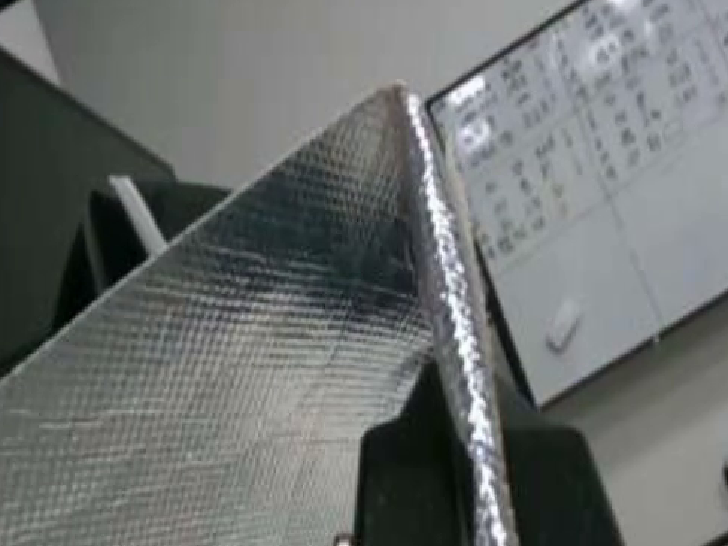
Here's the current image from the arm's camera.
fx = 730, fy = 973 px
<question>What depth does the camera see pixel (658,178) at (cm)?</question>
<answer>237.3 centimetres</answer>
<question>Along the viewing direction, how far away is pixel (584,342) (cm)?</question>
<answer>238.6 centimetres</answer>
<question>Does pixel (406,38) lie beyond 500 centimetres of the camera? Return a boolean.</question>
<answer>false</answer>
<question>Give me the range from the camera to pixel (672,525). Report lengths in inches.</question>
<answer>103.6 inches</answer>
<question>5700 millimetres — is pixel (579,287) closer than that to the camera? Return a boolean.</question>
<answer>true</answer>
